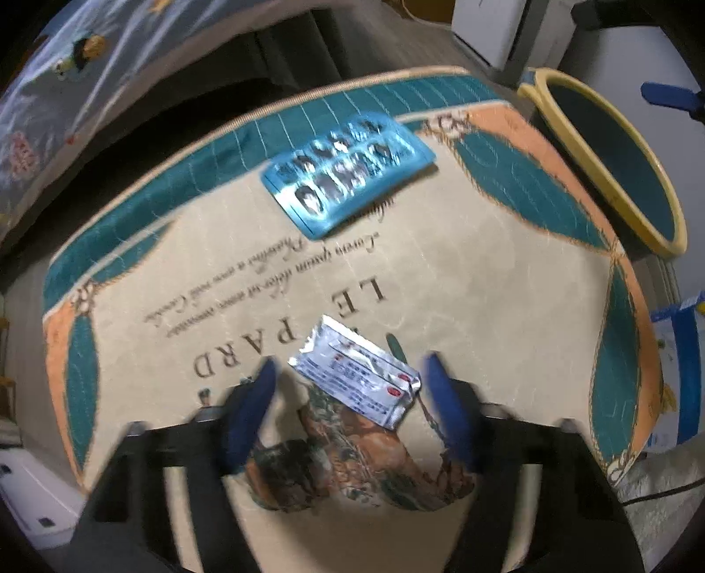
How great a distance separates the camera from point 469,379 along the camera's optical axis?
0.123 m

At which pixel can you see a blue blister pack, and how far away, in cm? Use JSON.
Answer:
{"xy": [346, 176], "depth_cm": 14.7}

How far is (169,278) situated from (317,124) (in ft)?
0.484

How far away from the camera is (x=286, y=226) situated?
0.485 ft

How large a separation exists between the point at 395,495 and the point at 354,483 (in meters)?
0.022

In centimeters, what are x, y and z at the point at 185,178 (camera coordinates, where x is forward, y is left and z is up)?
(15.5, 11.9, 8.0)

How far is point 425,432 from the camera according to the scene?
0.385 ft

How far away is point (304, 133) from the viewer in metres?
0.168

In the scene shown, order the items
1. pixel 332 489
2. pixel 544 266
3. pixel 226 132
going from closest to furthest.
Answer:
pixel 332 489
pixel 544 266
pixel 226 132

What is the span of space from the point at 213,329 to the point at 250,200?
0.081 meters

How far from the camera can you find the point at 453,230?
14.5 centimetres

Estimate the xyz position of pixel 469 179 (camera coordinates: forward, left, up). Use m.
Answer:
(0.155, -0.076, 0.073)

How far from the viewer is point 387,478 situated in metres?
0.111

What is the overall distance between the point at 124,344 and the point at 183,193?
0.112 meters

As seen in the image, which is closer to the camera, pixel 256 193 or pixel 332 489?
pixel 332 489

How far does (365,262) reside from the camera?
0.142 meters

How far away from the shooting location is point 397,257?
142 mm

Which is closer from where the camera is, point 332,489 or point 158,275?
point 332,489

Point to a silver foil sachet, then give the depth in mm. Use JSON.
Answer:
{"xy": [355, 370], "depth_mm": 120}
